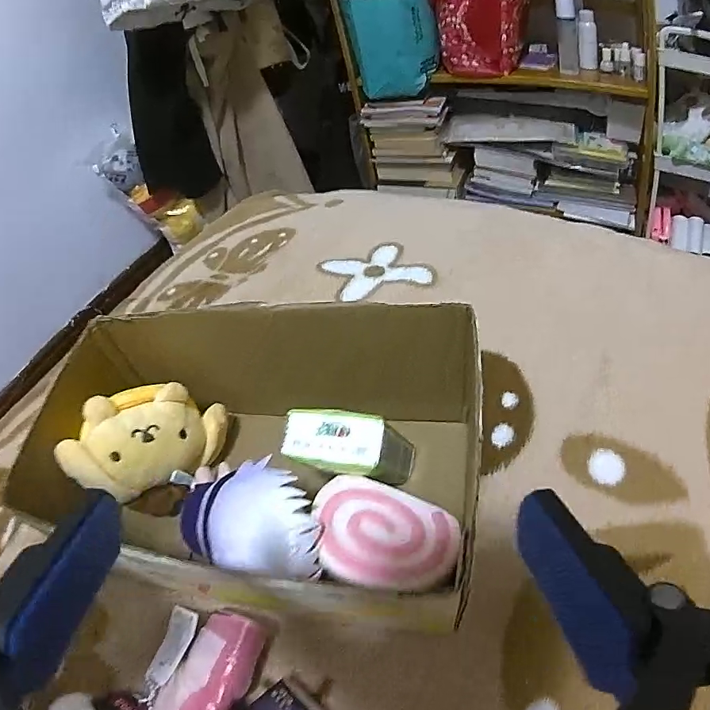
Of the two, the crowded bookshelf at pixel (512, 67) and the green packet at pixel (340, 443), the farther is the crowded bookshelf.
The pink pouch at pixel (223, 653) has a depth from the camera of 8.8 inches.
Between the white-haired doll at pixel (255, 518) and the yellow plush at pixel (140, 443), the object deeper in the scene is the yellow plush.
Looking through the camera, the pink swirl cushion at pixel (385, 538) is about 8.7 inches away.
Width-wise, the yellow plush at pixel (140, 443) comes in at 2.6 inches.
